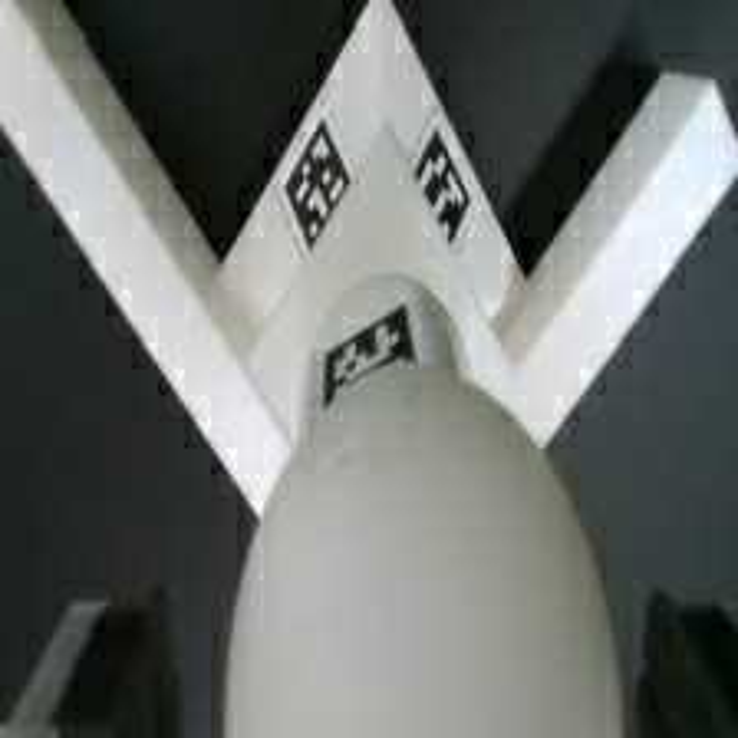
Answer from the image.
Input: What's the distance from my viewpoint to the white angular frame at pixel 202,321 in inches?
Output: 7 inches
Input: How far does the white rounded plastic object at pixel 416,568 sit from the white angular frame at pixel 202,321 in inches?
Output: 5 inches
